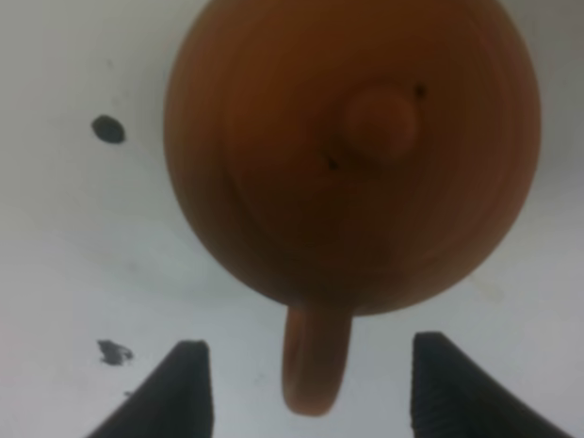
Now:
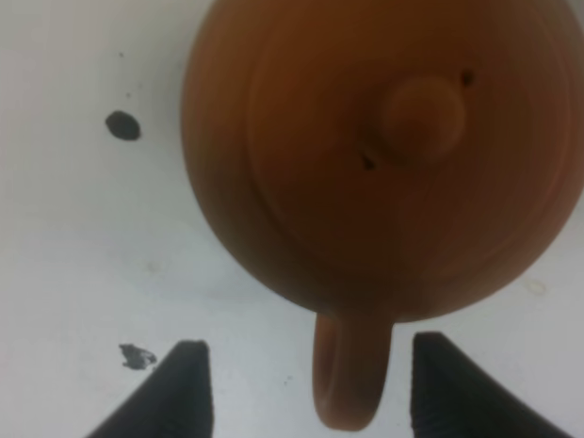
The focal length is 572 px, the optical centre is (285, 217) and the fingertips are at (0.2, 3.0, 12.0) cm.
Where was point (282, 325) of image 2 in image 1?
[257, 322]
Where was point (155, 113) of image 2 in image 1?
[140, 119]
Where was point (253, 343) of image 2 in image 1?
[230, 340]
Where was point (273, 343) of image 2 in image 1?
[249, 340]
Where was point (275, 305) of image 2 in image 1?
[251, 304]
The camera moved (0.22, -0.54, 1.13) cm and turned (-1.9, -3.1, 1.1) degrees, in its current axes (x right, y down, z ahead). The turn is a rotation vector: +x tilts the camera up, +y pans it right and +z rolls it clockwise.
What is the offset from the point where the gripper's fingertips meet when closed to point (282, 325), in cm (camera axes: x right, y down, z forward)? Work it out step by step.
Same point in image 1: (257, 322)
Lens distortion: small
With the camera's turn undone = (257, 322) rotated by (1.9, 3.1, -1.1) degrees = (290, 303)
Disparity in y = 303 − 325 = -22 px
Pixels from centre = 303 − 217 = 86 px
Depth = (focal length × move down − pixels from centre × move ahead) ÷ disparity = (572 × (-0.54) − 86 × 1.13) ÷ (-22) = (-308.88 − 97.18) ÷ (-22) = -406.06 ÷ (-22) = 18.5 cm
Right of the camera = (x − centre x) × depth ÷ focal length = (282 − 285) × 18.5 ÷ 572 = -0.1 cm
Down from the camera = (y − centre y) × depth ÷ focal length = (325 − 217) × 18.5 ÷ 572 = 3.5 cm
From the fingertips = (right, down, depth) − fingertips = (-0.1, 3.5, 18.5) − (0.2, 3.0, 12.0) = (-0.3, 0.5, 6.5) cm
Between the fingers? no
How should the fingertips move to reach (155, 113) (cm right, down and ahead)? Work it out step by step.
Same point in image 1: (140, 119)
Lens distortion: small
With the camera's turn undone = (140, 119) rotated by (1.9, 3.1, -1.1) degrees = (170, 103)
Disparity in x = 170 − 155 = 15 px
Pixels from centre = 170 − 285 = -115 px
Depth = (focal length × move right − pixels from centre × move ahead) ÷ disparity = (572 × 0.22 − (-115) × 1.13) ÷ 15 = (125.84 − (-129.95)) ÷ 15 = 255.79 ÷ 15 = 17.1 cm
Right of the camera = (x − centre x) × depth ÷ focal length = (155 − 285) × 17.1 ÷ 572 = -3.9 cm
Down from the camera = (y − centre y) × depth ÷ focal length = (113 − 217) × 17.1 ÷ 572 = -3.1 cm
From the fingertips = (right, down, depth) − fingertips = (-3.9, -3.1, 17.1) − (0.2, 3.0, 12.0) = (-4.1, -6.1, 5.1) cm
Between the fingers? no
